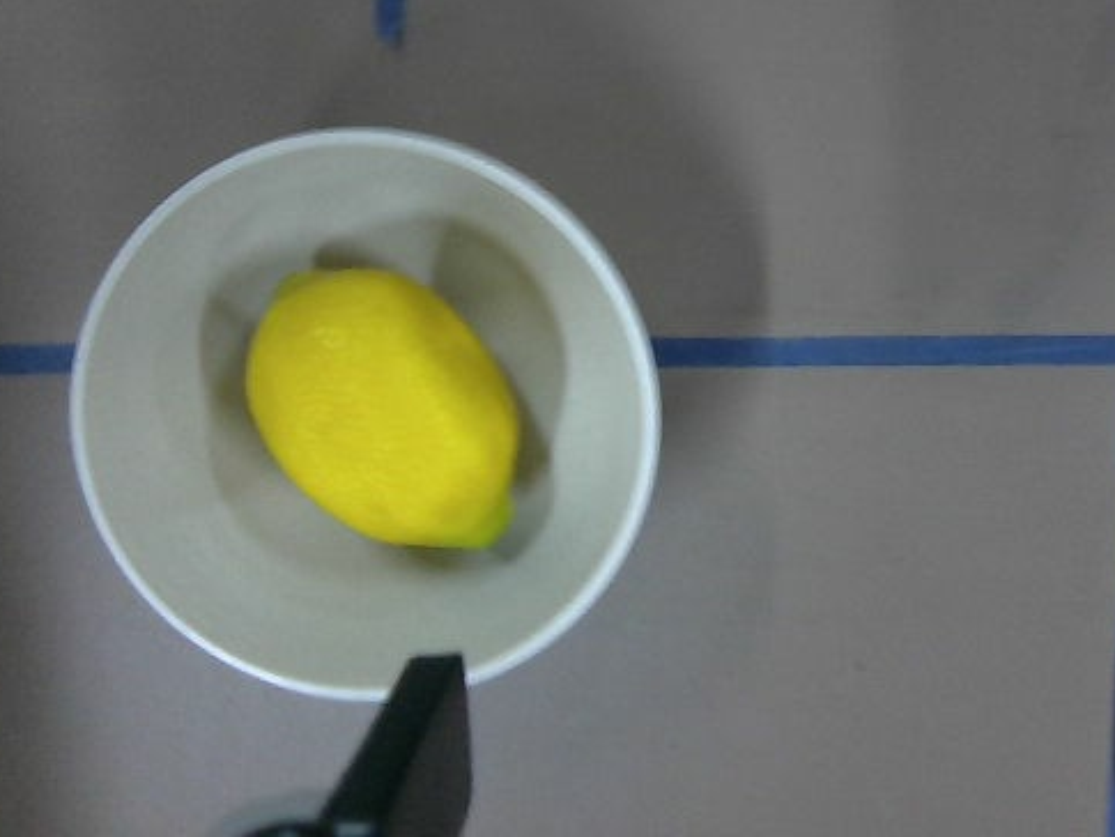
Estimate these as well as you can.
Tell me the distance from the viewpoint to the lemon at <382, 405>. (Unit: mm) 290 mm, roughly.
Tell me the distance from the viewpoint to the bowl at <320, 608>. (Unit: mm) 311 mm, roughly.
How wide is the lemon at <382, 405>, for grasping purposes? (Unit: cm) I'd put it at 7.3 cm.
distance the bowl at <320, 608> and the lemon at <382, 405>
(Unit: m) I get 0.069 m.
